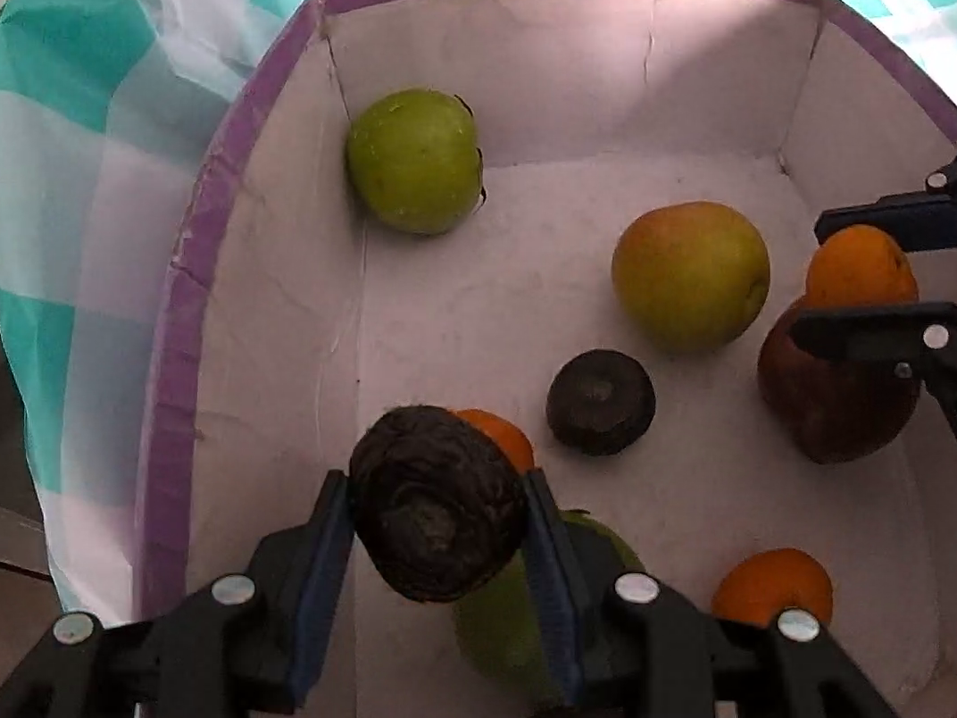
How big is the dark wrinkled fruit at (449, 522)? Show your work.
Actual size ≈ 3.9 cm
Edges: (372, 425), (493, 577)
Size in pixels = sqrt((493 - 372)^2 + (577 - 425)^2) = 194 px
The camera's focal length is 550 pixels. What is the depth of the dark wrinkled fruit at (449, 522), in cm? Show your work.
Distance = focal length * actual size / size in pixels = 550 * 3.9 / 194 = 11.1 cm
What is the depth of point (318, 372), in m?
0.193
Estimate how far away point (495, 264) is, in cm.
25.0
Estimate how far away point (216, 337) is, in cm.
13.1
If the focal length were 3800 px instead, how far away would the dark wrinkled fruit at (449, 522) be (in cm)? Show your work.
Distance = focal length * actual size / size in pixels = 3800 * 3.9 / 194 = 76.4 cm
